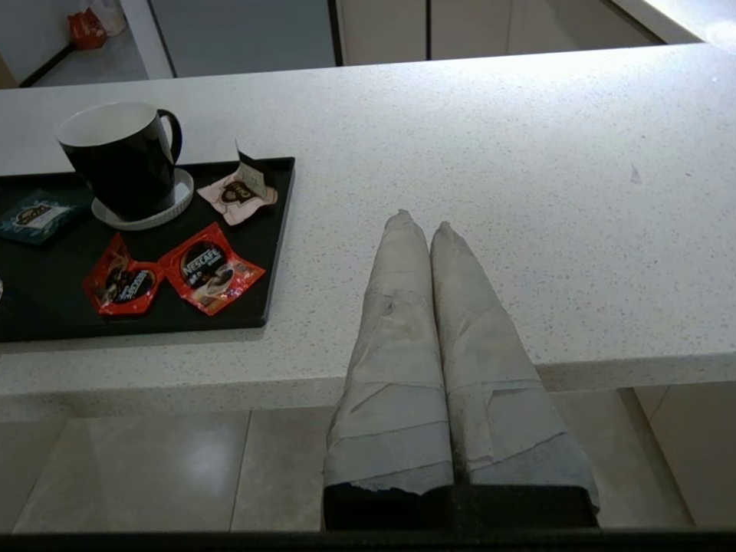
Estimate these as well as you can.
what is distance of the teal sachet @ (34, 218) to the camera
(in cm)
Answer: 50.0 centimetres
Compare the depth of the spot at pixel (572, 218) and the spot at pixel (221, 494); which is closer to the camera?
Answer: the spot at pixel (572, 218)
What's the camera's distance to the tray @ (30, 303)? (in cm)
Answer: 41.6 centimetres
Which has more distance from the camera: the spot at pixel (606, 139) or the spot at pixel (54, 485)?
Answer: the spot at pixel (54, 485)
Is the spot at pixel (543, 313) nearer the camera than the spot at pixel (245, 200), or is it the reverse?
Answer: the spot at pixel (543, 313)
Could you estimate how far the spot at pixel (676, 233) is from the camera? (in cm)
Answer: 42.3 centimetres
